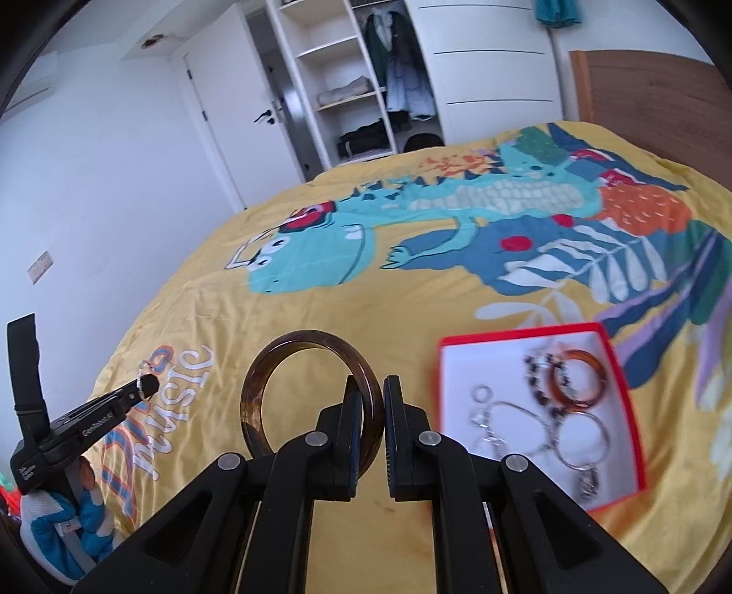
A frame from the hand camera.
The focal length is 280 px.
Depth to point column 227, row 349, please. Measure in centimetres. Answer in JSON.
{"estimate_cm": 46.5}
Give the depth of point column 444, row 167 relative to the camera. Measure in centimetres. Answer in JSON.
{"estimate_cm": 84.4}
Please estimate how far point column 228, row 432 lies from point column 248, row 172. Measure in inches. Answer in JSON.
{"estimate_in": 84.7}
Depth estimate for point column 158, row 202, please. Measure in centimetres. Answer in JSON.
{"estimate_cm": 143.4}
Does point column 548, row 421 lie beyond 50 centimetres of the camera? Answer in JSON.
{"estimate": false}
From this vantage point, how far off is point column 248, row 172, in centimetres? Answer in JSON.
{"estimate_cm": 188.5}
